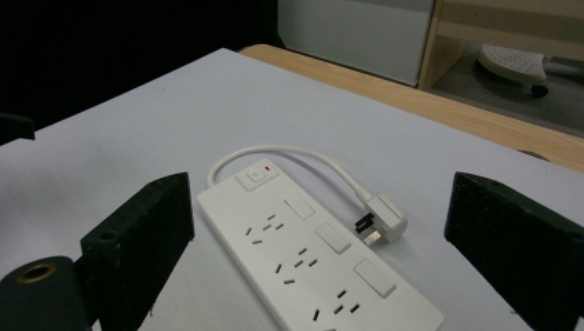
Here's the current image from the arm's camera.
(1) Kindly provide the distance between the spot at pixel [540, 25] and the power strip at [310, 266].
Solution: 54.8 inches
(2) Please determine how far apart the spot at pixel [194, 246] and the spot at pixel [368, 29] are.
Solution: 59.1 inches
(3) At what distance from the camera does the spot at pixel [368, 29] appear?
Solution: 58.6 inches
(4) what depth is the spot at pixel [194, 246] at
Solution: 10.9 inches
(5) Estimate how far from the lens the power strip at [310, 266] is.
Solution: 9.0 inches
